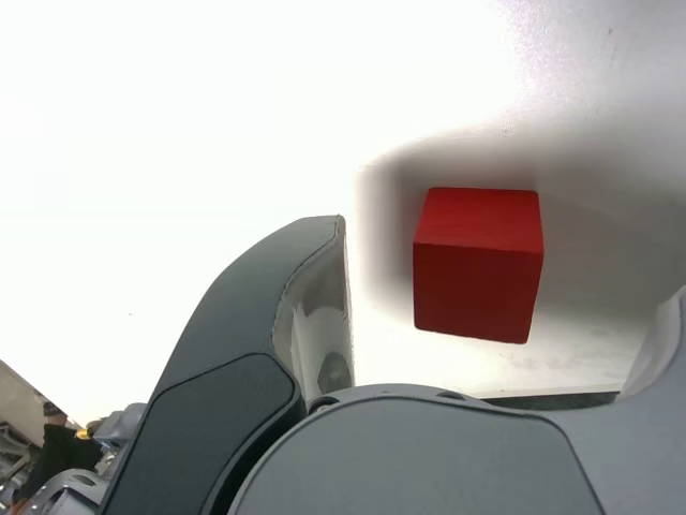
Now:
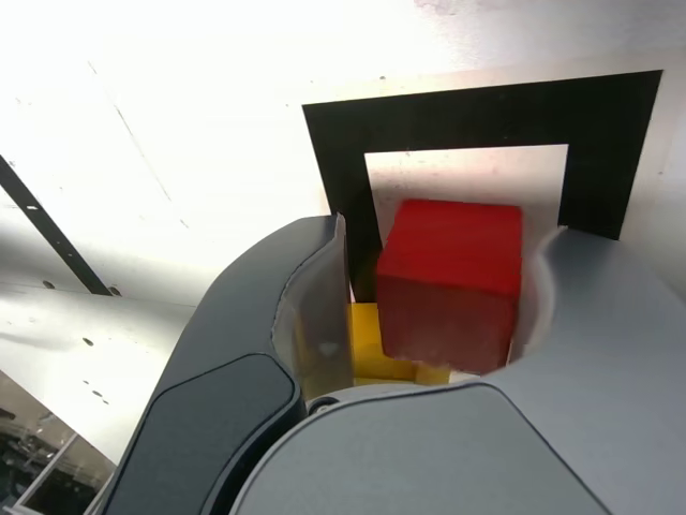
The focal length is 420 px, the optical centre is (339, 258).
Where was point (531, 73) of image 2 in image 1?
[588, 389]
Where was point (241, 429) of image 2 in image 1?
on the gripper
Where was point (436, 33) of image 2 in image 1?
[530, 376]
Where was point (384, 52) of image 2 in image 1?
[501, 381]
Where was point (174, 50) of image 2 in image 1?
[377, 380]
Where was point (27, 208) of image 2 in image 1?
hidden
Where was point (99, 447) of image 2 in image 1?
out of view
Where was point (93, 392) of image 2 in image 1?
out of view
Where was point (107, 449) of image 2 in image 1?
out of view
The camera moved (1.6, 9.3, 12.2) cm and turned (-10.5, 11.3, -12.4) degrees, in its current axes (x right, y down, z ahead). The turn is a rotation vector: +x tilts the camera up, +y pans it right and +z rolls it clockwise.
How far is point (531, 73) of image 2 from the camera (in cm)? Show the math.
Match in image 1: (588, 389)
Lens distortion: small
Without the rotation = (588, 389) rotated by (10.5, -11.3, 12.4) degrees = (458, 337)
Parallax in y = 337 - 73 = 264 px
Pixels from centre = 337 - 258 = 79 px
Depth = (focal length * move down - pixels from centre * move ahead) / parallax = (420 * 9.3 - 79 * 12.2) / 264 = (3906 - 963.8) / 264 = 2942.2 / 264 = 11.1 cm
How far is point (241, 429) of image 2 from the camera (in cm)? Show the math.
Match in image 1: it moves with the camera, so can't triangulate
Depth ~ 6.4 cm
